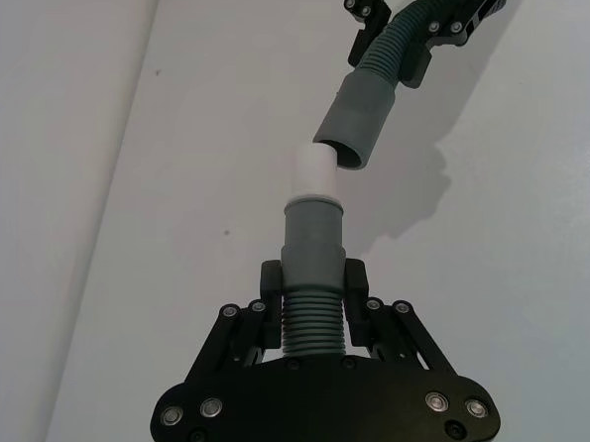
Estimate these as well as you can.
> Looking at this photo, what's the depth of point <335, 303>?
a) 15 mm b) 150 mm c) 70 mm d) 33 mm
b
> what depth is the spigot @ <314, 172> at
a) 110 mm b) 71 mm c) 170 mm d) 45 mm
c
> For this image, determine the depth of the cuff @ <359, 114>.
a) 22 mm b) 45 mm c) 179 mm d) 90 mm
c
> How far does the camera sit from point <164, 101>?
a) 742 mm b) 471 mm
b
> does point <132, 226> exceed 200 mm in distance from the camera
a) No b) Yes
b
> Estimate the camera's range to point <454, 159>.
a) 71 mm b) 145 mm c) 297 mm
c
